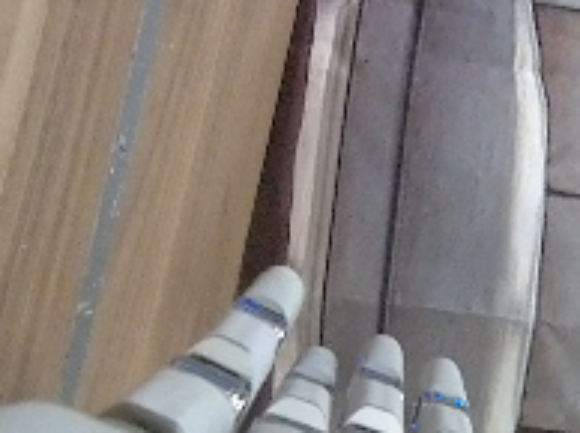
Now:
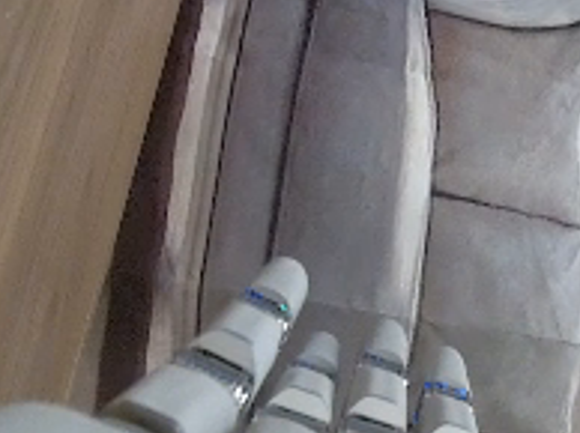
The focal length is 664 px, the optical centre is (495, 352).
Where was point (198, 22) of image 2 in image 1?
[312, 35]
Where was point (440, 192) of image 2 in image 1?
[556, 191]
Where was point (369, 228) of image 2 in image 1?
[486, 231]
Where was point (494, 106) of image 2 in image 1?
out of view
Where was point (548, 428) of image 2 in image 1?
out of view
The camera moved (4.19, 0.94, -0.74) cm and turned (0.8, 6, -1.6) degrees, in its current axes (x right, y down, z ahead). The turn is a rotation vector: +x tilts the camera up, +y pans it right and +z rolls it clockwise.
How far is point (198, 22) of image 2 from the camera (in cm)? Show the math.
Match in image 1: (312, 35)
Lens distortion: small, but non-square pixels can throw off triangulation
Depth ≈ 54.1 cm
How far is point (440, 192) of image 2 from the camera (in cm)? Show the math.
Match in image 1: (556, 191)
Lens distortion: small, but non-square pixels can throw off triangulation
Depth ≈ 56.5 cm
